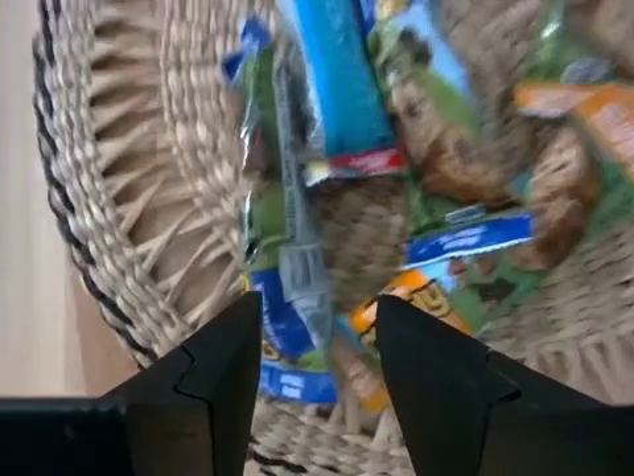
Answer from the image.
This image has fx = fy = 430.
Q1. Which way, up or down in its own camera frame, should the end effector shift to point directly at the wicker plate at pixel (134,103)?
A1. up

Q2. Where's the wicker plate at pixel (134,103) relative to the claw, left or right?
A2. left

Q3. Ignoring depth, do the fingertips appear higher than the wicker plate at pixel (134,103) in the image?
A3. no

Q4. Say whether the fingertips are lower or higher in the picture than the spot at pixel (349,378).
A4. higher

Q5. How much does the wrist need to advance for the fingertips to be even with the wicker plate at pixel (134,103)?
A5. around 4.3 inches

